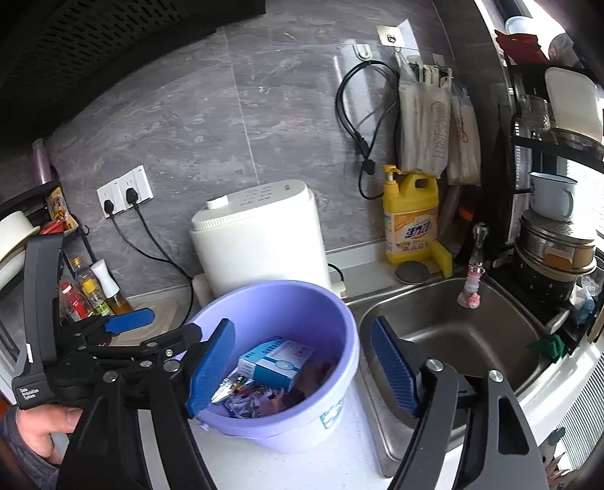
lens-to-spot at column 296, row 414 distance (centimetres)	14
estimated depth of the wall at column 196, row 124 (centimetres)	41
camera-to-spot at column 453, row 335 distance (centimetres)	48
